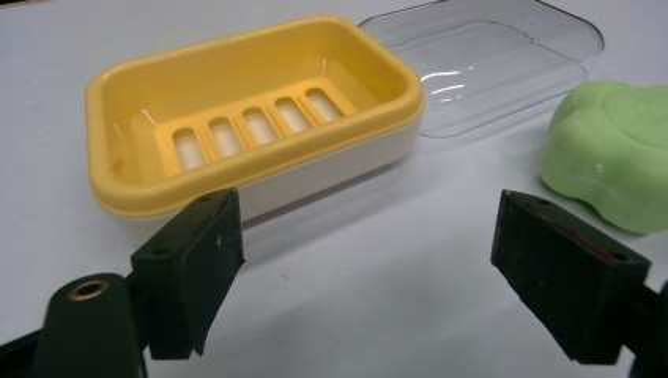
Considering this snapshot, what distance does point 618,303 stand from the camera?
2.64 inches

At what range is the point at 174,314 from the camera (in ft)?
0.225

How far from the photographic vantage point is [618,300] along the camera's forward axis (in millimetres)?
67

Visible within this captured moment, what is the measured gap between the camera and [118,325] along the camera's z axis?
0.053 m

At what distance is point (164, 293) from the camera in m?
0.067

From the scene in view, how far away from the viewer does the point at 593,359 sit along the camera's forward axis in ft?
0.234
